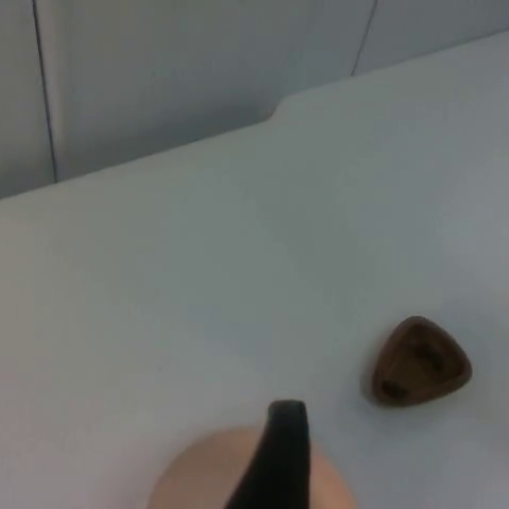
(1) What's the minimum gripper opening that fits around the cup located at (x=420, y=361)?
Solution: 0.065 m
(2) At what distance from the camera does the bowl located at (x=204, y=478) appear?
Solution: 0.471 m
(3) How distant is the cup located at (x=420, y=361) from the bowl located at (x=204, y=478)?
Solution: 0.229 m
